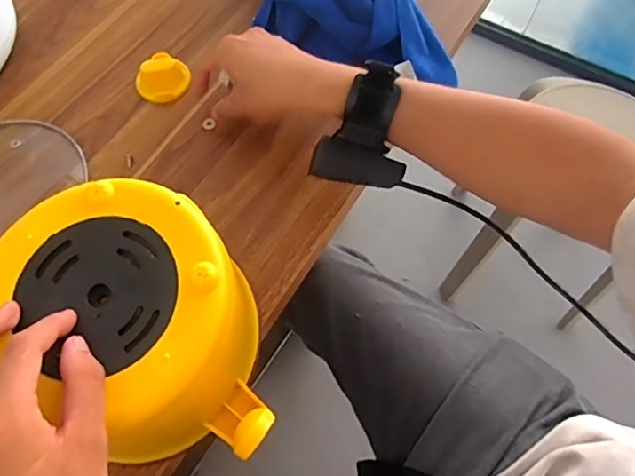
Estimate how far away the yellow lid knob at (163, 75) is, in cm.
52.8
